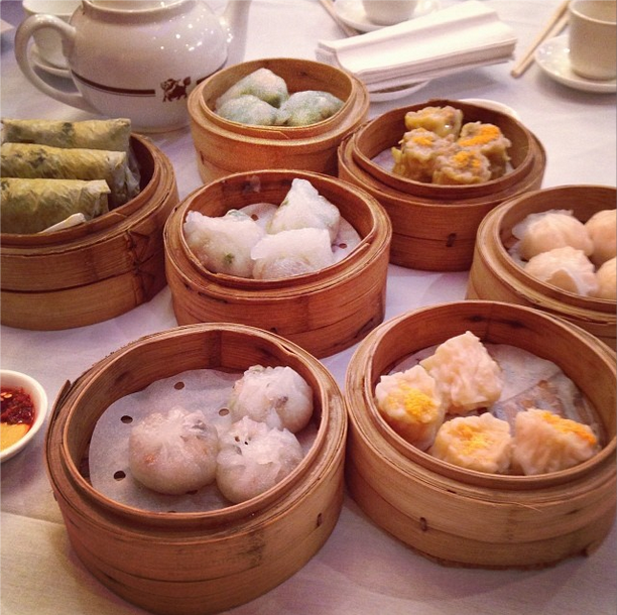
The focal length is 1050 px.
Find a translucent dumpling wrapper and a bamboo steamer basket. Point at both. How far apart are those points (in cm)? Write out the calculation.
Translucent dumpling wrapper: at (173, 452), depth ≈ 60.1 cm
Bamboo steamer basket: at (474, 496), depth ≈ 57.2 cm
Difference across the image ≈ 16.9 cm
Depth difference = 60.1 - 57.2 = 2.9 cm
Total distance = √(difference across the image² + depth difference²) = √(16.9² + 2.9²) = 17.1 cm
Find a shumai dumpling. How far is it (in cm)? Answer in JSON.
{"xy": [550, 442], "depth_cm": 59.7}
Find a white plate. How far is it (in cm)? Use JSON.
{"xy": [563, 70], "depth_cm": 104.8}
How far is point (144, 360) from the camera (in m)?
0.665
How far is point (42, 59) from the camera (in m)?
1.009
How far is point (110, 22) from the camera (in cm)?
87.6
